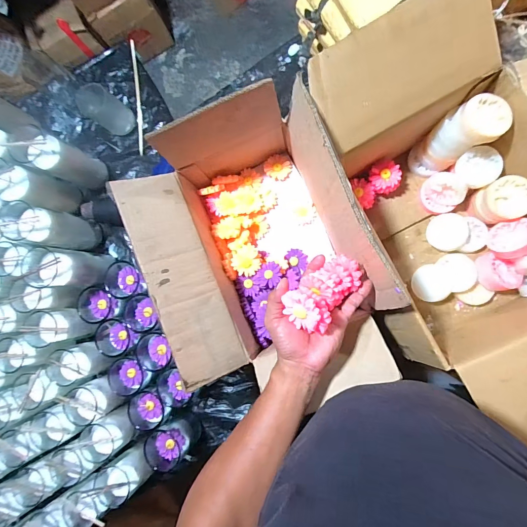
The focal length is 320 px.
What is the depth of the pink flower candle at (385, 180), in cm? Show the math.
Endpoints: (385, 160), (385, 195)
Actual size: about 6.3 cm
Size in the image = 195 - 160 = 35 px
Depth = focal length * actual size / size in the image = 320 * 6.3 / 35 = 57.6 cm
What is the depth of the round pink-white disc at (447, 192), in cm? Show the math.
Endpoints: (419, 192), (468, 192)
Actual size: about 8.6 cm
Size in the image = 468 - 419 = 49 px
Depth = focal length * actual size / size in the image = 320 * 8.6 / 49 = 56.2 cm
